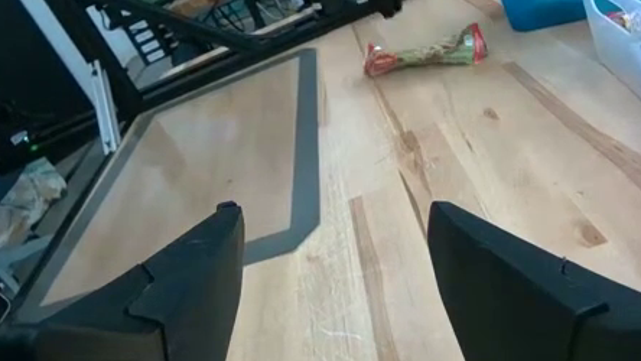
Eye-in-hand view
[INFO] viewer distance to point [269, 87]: 619 mm
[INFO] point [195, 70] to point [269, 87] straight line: 214 mm
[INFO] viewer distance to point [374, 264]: 301 mm
